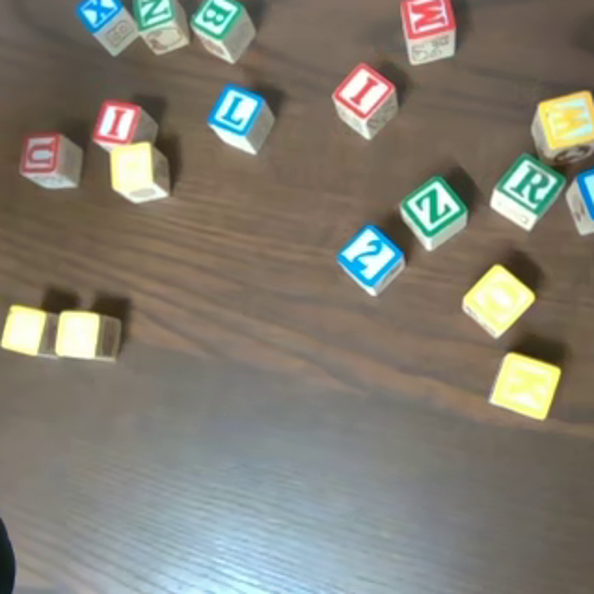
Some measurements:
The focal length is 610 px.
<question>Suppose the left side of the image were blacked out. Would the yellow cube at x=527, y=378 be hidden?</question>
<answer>no</answer>
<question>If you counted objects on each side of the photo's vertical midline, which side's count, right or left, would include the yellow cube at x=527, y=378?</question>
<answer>right</answer>
